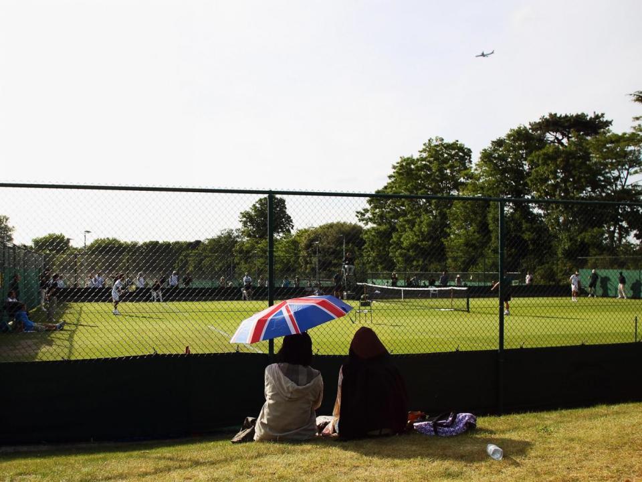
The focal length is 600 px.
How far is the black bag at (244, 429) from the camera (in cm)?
626.2
